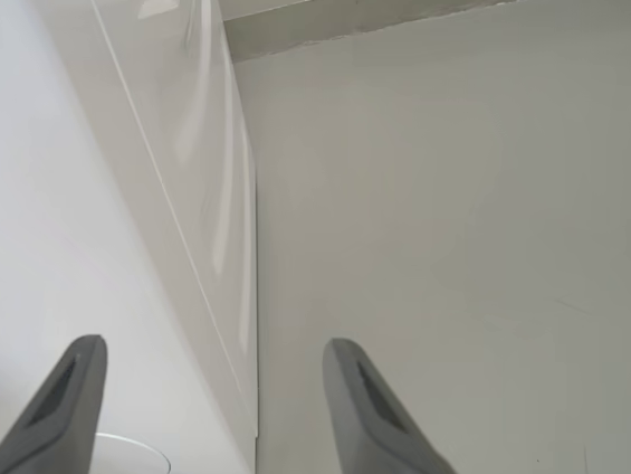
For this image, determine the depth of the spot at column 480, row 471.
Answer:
about 0.403 m
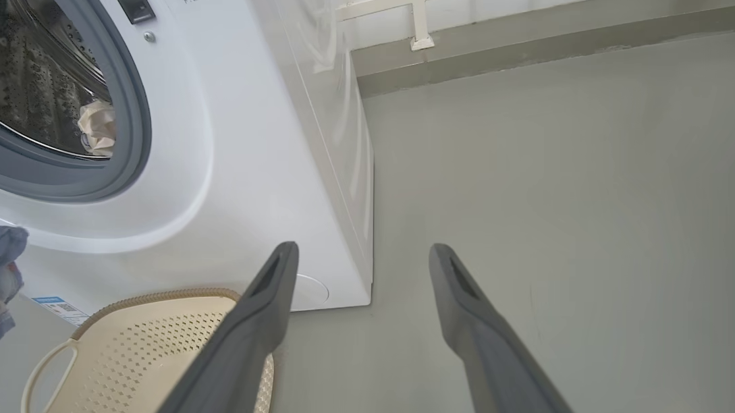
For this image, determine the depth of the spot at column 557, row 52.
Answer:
about 0.858 m
